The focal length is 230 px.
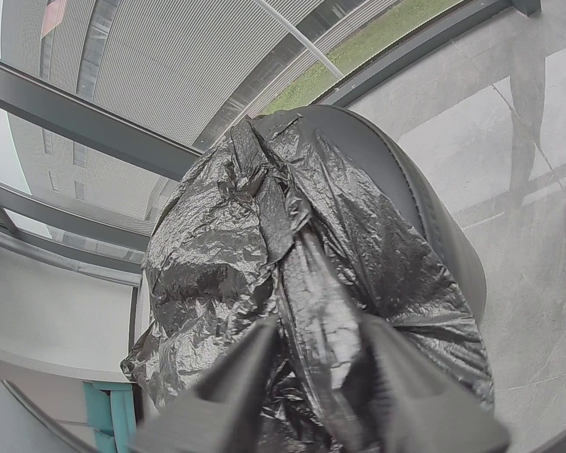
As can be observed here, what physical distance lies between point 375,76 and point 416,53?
0.144m

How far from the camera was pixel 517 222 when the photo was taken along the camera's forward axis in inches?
11.62

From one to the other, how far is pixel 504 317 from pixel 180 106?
1.140 m

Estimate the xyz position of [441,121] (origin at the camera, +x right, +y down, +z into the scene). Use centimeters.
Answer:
(37.3, -24.4, 42.6)

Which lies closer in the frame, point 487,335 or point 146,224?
point 487,335

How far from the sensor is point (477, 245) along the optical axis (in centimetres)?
35.3

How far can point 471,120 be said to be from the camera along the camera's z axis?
1.209 ft

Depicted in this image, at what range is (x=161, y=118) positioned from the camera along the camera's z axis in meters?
0.814

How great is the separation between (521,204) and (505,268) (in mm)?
127

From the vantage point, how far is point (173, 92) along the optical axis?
0.722 m

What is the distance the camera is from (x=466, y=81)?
374mm

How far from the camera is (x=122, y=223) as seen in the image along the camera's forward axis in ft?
4.336

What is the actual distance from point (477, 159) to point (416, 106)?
8.73 inches

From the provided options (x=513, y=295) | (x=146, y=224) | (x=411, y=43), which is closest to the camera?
(x=513, y=295)

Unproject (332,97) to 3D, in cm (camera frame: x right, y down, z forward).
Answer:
(15.2, -41.8, 65.6)

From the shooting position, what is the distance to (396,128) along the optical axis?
20.39 inches

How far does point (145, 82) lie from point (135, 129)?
0.192 m

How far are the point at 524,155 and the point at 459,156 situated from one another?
0.140 m

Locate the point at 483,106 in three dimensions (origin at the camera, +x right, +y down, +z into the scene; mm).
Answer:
(445, -262, 346)

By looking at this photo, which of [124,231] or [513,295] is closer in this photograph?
[513,295]

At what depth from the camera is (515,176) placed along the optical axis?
0.972ft

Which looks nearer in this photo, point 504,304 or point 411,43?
point 504,304

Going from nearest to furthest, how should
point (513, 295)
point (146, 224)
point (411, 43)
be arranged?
point (513, 295)
point (411, 43)
point (146, 224)
